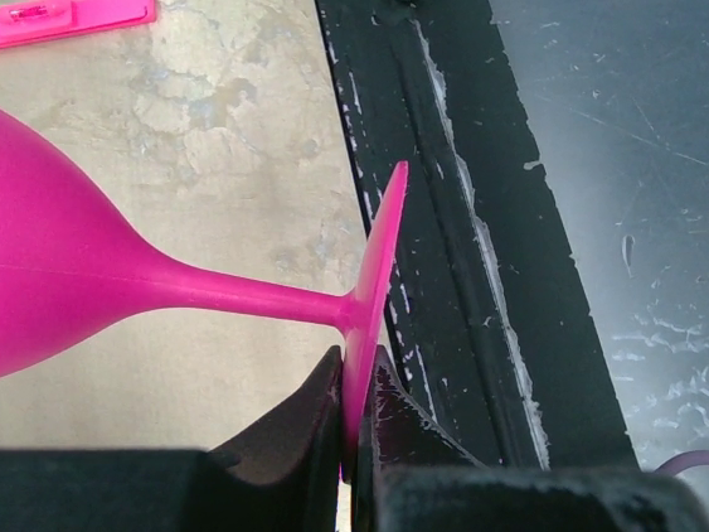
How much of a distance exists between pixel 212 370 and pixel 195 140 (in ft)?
0.488

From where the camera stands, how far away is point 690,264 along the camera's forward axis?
0.297 m

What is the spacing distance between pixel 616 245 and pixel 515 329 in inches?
3.09

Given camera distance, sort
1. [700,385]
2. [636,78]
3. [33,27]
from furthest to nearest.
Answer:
[33,27] → [636,78] → [700,385]

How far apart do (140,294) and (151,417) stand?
0.213 metres

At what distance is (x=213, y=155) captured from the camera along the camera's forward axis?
35.4 cm

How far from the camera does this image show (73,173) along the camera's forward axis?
5.02 inches

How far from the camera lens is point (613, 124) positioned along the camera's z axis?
32.4 cm

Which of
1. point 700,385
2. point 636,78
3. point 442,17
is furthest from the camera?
point 442,17

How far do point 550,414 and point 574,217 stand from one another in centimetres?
11.4

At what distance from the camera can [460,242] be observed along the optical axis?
0.317 meters

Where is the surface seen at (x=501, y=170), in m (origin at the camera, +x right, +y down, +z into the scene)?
(0.090, -0.058, 0.324)

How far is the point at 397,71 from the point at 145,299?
27.2 cm

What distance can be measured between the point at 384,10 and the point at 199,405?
27.8 cm

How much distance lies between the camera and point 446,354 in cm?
30.3

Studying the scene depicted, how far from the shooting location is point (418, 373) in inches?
11.92

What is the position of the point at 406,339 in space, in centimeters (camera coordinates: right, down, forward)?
(3.0, 4.2, 30.8)

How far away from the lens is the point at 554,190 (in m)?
0.317

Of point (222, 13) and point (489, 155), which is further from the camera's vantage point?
point (222, 13)

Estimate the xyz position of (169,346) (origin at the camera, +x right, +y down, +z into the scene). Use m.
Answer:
(-0.108, 0.047, 0.324)

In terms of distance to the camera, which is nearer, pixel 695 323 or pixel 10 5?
pixel 695 323

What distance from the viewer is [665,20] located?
13.36 inches

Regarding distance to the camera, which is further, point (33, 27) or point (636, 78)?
point (33, 27)
